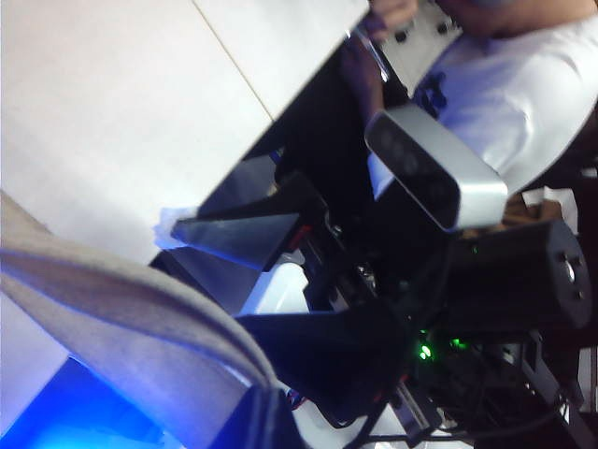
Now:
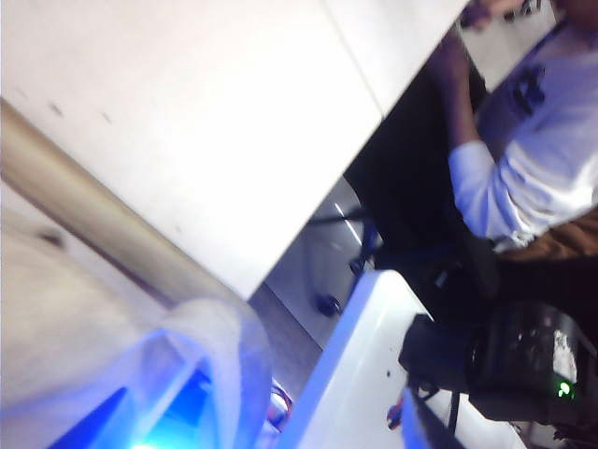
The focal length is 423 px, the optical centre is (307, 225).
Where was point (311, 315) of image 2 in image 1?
hidden
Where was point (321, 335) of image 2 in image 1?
hidden
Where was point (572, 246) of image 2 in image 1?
hidden
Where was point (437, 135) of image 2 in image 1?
[358, 140]
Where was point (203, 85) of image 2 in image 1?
[71, 92]
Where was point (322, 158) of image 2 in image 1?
[207, 158]
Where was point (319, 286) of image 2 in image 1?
hidden
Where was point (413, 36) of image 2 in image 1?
[304, 46]
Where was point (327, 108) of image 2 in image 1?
[211, 112]
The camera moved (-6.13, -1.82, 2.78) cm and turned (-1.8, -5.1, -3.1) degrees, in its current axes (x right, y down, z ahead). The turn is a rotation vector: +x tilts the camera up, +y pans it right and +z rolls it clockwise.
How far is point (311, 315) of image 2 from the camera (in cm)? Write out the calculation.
In image 1: hidden, so can't triangulate
Depth: about 135.7 cm
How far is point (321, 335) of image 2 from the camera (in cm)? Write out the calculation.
In image 1: hidden, so can't triangulate
Depth: about 138.1 cm
